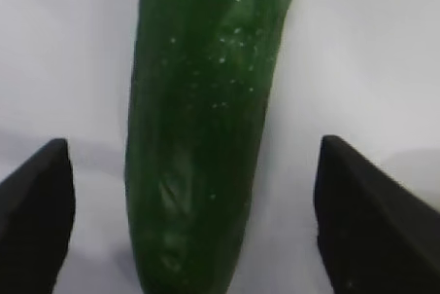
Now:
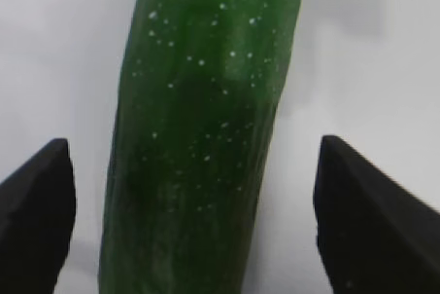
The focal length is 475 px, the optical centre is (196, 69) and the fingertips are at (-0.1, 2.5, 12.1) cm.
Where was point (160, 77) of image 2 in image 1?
out of view
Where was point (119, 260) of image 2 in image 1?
[144, 155]
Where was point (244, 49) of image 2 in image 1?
out of view
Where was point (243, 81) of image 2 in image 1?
out of view
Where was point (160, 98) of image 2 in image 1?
[177, 7]
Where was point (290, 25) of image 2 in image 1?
out of view
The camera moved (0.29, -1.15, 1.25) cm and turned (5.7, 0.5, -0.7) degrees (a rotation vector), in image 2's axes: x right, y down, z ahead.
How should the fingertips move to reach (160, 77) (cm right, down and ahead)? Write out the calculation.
Same point in image 1: out of view, so can't triangulate
Depth: about 12.0 cm
Right of the camera = (x - centre x) * depth / focal length = (160 - 196) * 12.0 / 475 = -0.9 cm
Down from the camera = (y - centre y) * depth / focal length = (77 - 69) * 12.0 / 475 = 0.2 cm
Offset = (right, down, depth) - fingertips = (-0.9, 0.2, 12.0) - (-0.1, 2.5, 12.1) = (-0.8, -2.3, -0.1) cm
Between the fingers? no
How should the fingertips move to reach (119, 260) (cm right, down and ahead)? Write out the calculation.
Same point in image 1: (144, 155)
Lens distortion: small
Corrected for the turn = (144, 155) rotated by (-5.7, -0.5, 0.7) degrees = (137, 204)
Parallax in y = 204 - 260 = -56 px
Pixels from centre = 204 - 69 = 135 px
Depth = (focal length * move down - pixels from centre * move ahead) / parallax = (475 * (-1.15) - 135 * 1.25) / (-56) = (-546.25 - 168.75) / (-56) = -715 / (-56) = 12.8 cm
Right of the camera = (x - centre x) * depth / focal length = (119 - 196) * 12.8 / 475 = -2.1 cm
Down from the camera = (y - centre y) * depth / focal length = (260 - 69) * 12.8 / 475 = 5.1 cm
Offset = (right, down, depth) - fingertips = (-2.1, 5.1, 12.8) - (-0.1, 2.5, 12.1) = (-2.0, 2.6, 0.7) cm
Between the fingers? no
